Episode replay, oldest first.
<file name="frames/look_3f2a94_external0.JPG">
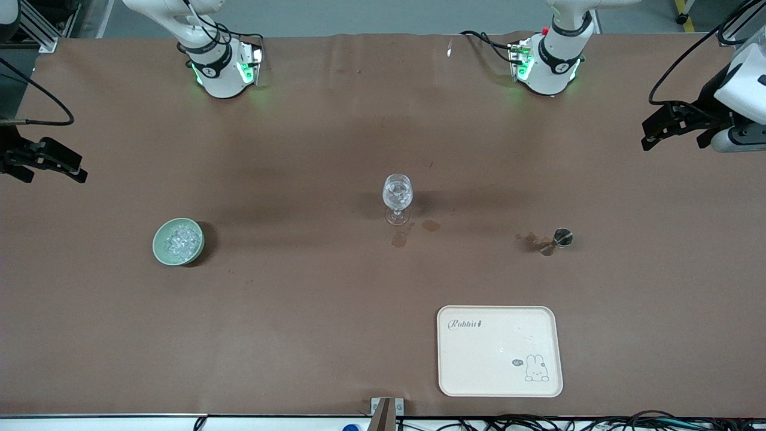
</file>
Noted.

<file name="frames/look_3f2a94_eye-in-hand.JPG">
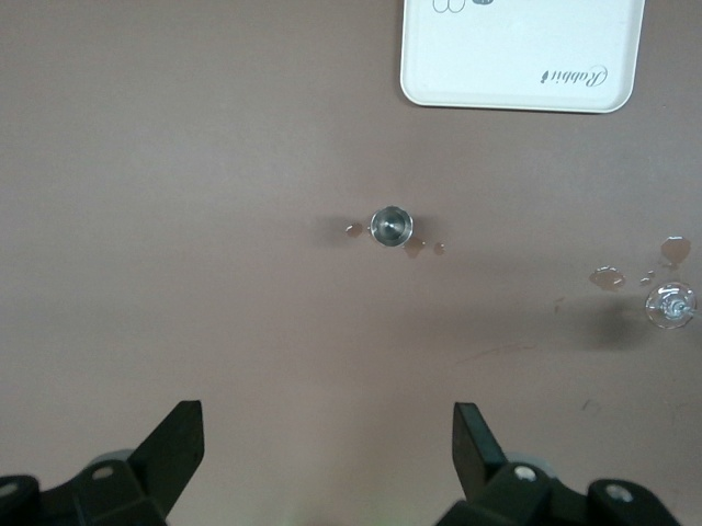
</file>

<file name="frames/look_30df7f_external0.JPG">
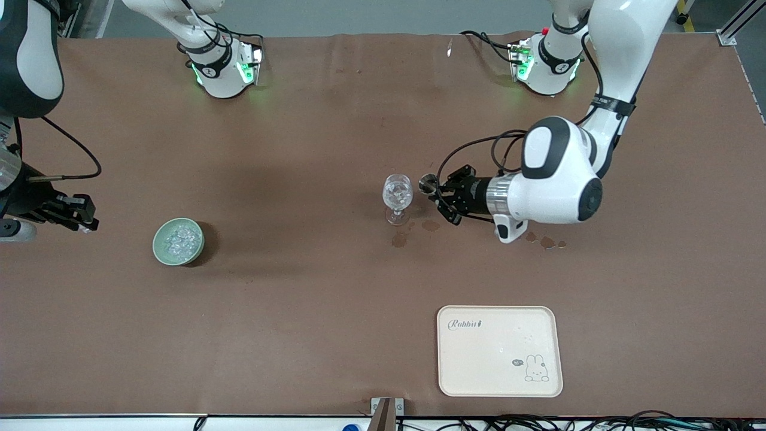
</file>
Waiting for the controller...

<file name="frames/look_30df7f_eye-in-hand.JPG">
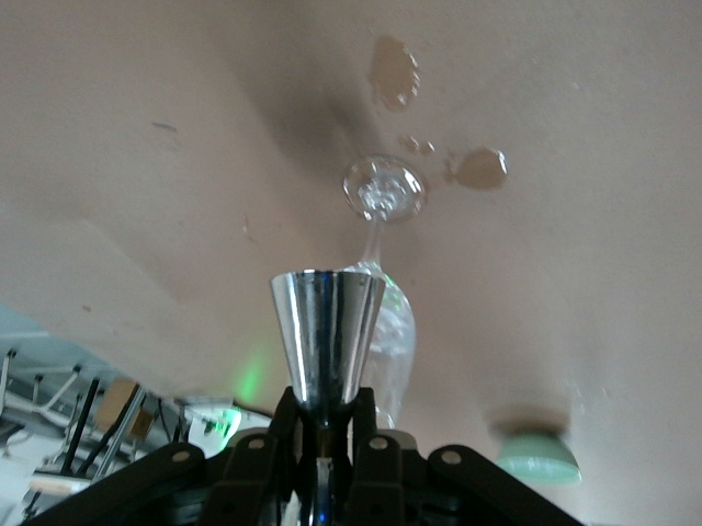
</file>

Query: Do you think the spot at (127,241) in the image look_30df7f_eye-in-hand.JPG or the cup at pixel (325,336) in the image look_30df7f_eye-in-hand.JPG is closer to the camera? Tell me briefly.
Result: The cup at pixel (325,336) in the image look_30df7f_eye-in-hand.JPG is in front.
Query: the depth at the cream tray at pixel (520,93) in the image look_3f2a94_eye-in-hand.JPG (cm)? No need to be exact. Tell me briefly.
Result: It's roughly 57cm from the lens.
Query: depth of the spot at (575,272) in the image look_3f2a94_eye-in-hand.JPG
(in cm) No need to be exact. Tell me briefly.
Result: Looks like 61cm.
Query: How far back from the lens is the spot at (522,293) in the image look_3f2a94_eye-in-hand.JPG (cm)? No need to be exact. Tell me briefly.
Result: I'd say 61cm.
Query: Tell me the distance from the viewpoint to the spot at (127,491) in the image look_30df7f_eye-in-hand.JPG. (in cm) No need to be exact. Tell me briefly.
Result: Approximately 10cm.
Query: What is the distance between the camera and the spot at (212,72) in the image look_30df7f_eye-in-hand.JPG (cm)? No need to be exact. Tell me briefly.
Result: Looks like 30cm.
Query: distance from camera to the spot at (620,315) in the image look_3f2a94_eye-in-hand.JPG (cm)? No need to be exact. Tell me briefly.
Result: 62cm from the camera.
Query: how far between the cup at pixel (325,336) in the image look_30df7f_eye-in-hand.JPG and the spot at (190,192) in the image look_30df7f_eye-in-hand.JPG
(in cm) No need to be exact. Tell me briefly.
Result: Approximately 32cm.
